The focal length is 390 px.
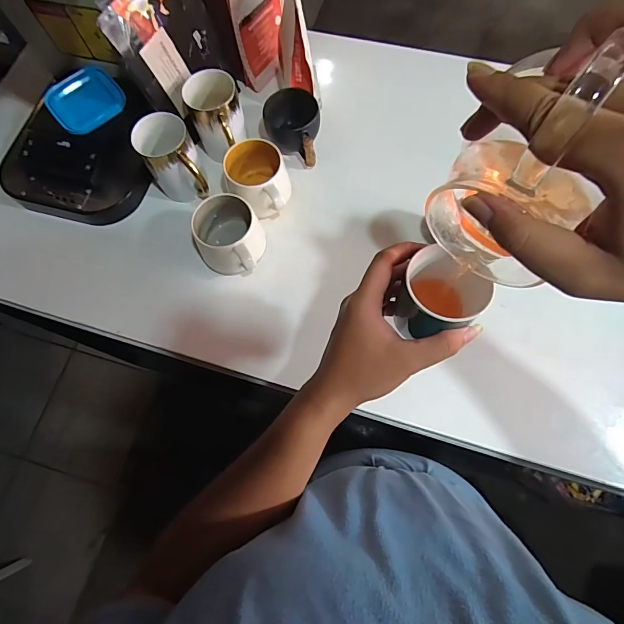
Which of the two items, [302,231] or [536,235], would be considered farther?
[302,231]

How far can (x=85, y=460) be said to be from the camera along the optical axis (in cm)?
145.3

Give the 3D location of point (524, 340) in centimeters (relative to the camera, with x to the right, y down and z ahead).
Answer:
(27.0, 3.7, 49.7)

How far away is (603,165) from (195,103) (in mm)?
530

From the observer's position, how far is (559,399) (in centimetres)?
49.0

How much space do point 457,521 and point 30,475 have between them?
1.622m

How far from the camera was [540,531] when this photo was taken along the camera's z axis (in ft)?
3.938

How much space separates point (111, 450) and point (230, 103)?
1266 millimetres

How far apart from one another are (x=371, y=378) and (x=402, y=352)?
0.031 m

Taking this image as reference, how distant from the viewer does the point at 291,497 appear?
321 millimetres

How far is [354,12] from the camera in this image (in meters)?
1.962

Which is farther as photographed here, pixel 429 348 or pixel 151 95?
pixel 151 95

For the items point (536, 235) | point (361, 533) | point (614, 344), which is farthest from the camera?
point (614, 344)

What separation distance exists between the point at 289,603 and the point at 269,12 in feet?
2.330

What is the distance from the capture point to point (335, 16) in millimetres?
1969

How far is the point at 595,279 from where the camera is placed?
167 millimetres

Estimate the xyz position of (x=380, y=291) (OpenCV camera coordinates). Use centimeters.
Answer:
(5.3, -1.6, 30.3)

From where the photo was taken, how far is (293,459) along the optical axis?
310mm

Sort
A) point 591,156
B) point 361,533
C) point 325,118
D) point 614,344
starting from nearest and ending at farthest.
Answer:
point 591,156 < point 361,533 < point 614,344 < point 325,118

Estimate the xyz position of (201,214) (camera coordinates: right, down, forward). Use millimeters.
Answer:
(-141, -124, 500)

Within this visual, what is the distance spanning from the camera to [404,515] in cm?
29.3

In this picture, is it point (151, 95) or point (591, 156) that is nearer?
point (591, 156)

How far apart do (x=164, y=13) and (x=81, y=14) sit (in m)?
0.118
